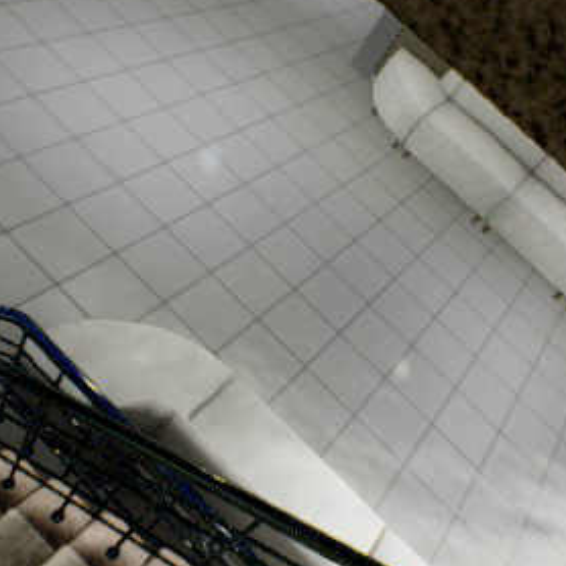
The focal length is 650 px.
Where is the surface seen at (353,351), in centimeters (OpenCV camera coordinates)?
(57, 53, 511)

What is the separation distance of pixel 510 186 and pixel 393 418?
3.06 meters

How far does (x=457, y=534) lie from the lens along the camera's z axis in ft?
14.8

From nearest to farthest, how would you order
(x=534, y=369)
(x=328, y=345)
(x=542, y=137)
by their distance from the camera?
(x=542, y=137) < (x=328, y=345) < (x=534, y=369)

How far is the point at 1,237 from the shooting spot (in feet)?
14.2

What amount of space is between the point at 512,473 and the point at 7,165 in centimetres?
444

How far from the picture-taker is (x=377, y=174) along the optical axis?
6741 millimetres

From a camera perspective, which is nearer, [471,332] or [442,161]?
[471,332]

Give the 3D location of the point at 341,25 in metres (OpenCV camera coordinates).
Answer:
(0.78, -3.35, 8.40)

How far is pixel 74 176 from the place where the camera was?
4.91 m

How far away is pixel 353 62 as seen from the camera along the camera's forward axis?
309 inches

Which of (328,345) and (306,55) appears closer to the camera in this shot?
(328,345)

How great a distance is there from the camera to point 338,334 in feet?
16.9

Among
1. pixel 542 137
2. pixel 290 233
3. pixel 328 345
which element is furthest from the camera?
pixel 290 233

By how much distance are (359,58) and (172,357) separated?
5433 millimetres

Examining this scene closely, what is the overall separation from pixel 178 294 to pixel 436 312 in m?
2.44

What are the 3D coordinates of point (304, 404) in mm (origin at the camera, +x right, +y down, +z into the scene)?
(165, 853, 4602)

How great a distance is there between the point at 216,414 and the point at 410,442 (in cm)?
190

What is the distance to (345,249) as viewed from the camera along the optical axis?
5791mm

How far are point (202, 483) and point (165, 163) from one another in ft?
12.3

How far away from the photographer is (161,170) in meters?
5.36

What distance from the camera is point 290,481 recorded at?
11.3 ft

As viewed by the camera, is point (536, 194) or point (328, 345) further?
point (536, 194)
